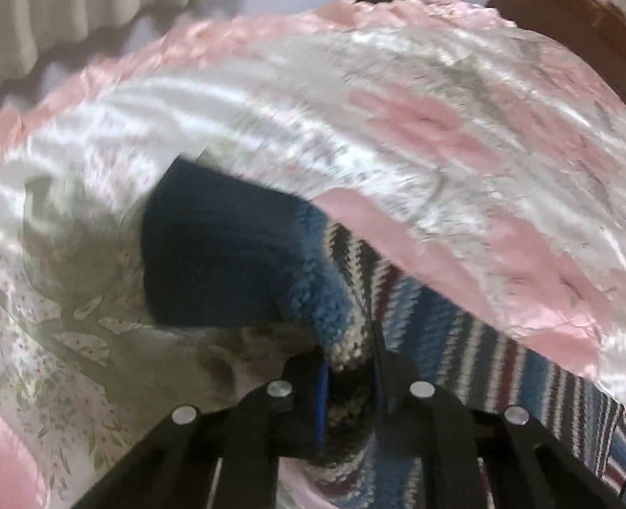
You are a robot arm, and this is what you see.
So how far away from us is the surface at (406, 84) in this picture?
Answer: 334 millimetres
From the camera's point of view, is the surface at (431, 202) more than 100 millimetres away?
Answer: Yes
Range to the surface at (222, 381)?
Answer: 138 millimetres
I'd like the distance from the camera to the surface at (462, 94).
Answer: 370 millimetres
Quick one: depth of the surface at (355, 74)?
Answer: 313 millimetres
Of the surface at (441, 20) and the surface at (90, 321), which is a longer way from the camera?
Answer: The surface at (441, 20)
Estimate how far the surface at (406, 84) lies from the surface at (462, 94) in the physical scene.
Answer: 108 millimetres
